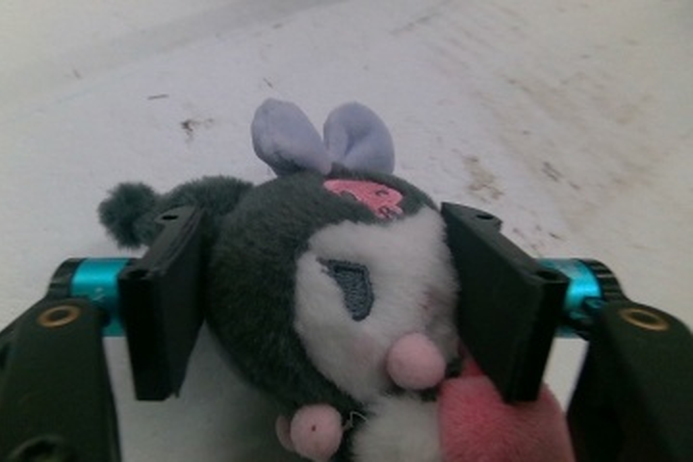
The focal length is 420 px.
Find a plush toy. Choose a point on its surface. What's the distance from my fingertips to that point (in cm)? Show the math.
Where the fingertips would meet: pixel (320, 258), depth: about 11.4 cm
Plush toy: pixel (332, 278), depth: about 8.5 cm
Ahead = object depth - fingertip depth = 8.5 - 11.4 = -2.9 cm
Right of the fingertips: about 0.0 cm
Down from the fingertips: about 0.2 cm
Straight-line distance = sqrt(ahead^2 + right^2 + down^2) = sqrt((-2.9)^2 + 0.0^2 + 0.2^2) = 2.9 cm
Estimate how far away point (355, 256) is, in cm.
8.8
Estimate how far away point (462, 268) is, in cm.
8.8
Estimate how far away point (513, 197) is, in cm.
15.8
